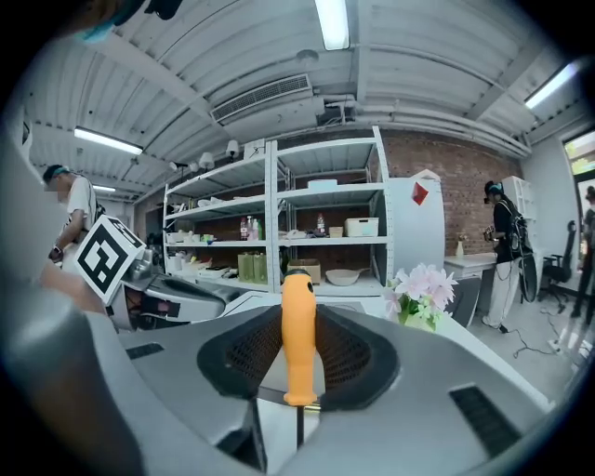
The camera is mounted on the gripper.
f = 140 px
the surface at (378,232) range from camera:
123.2 cm
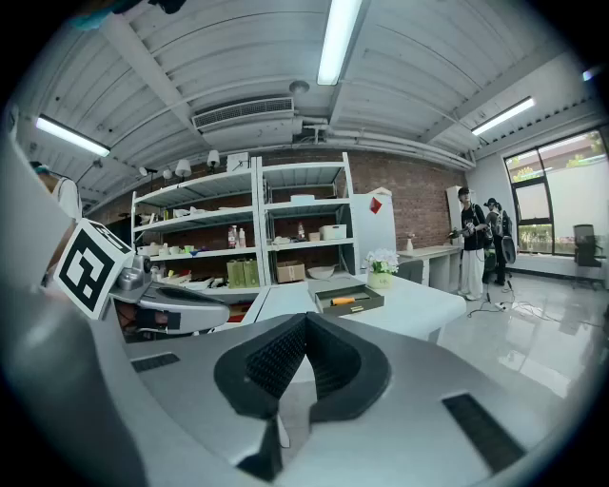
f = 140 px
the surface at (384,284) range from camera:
64.1 cm
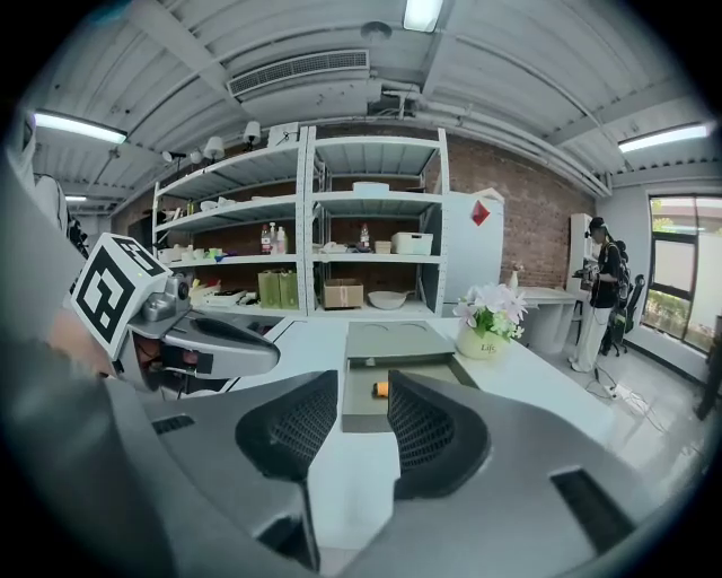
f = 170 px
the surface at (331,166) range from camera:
136.5 cm
